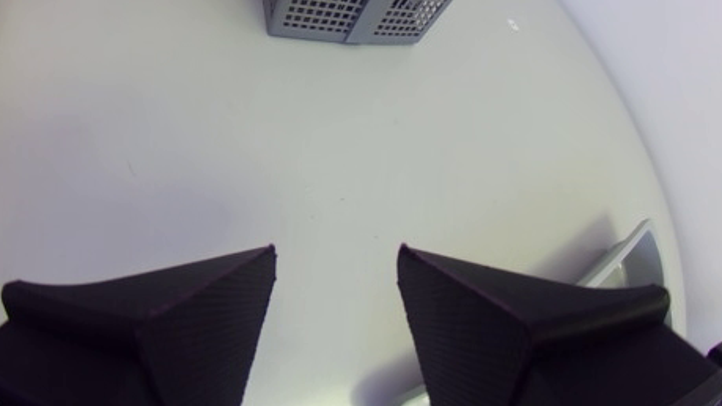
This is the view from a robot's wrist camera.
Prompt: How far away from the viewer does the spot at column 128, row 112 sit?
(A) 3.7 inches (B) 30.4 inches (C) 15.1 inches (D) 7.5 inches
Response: D

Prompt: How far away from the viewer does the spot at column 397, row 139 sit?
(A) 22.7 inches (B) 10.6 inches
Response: B

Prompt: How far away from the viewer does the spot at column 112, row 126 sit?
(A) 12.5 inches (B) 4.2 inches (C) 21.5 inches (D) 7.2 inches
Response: D

